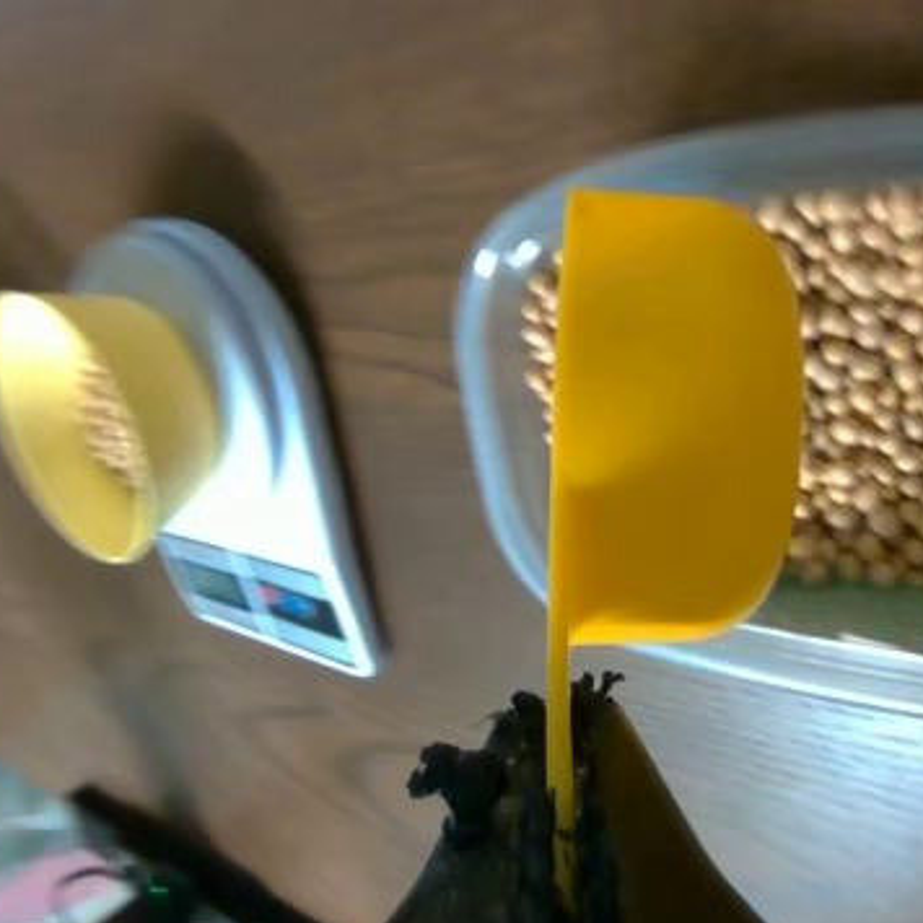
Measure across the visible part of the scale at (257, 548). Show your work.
Real size ≈ 22.2 cm
Opposite edges: (155, 218), (302, 656)
Apparent size = √((302 − 155)² + (656 − 218)²) = 462 px
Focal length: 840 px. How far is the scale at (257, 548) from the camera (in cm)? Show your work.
Distance = focal length × real size ÷ apparent size = 840 × 22.2 ÷ 462 = 40.4 cm
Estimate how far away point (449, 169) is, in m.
0.290
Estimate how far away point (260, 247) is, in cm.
36.3
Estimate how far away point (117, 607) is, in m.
0.594
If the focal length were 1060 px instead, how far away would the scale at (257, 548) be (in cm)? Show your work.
Distance = focal length × real size ÷ apparent size = 1060 × 22.2 ÷ 462 = 50.9 cm
